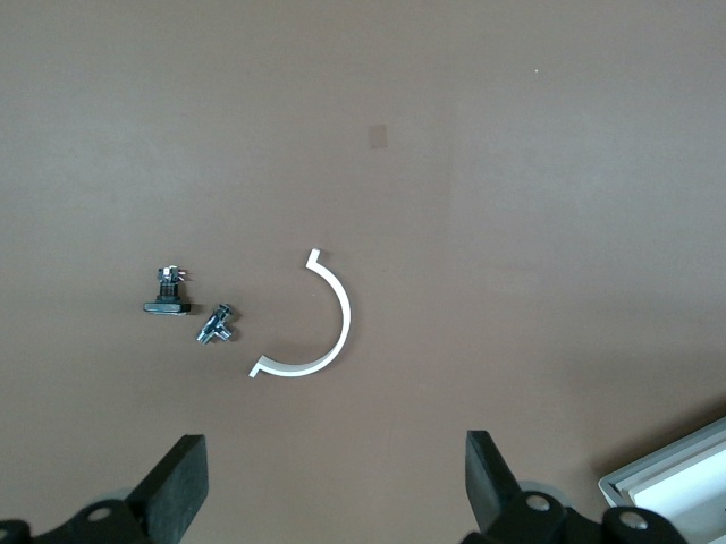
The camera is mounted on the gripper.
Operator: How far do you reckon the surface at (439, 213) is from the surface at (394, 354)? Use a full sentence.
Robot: The distance separating the surface at (439, 213) and the surface at (394, 354) is roughly 19.9 centimeters.
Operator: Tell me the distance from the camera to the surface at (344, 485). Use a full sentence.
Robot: The range from the camera to the surface at (344, 485) is 63.1 centimeters.
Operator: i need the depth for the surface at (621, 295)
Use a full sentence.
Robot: From the lens, the surface at (621, 295) is about 58.1 centimeters away.
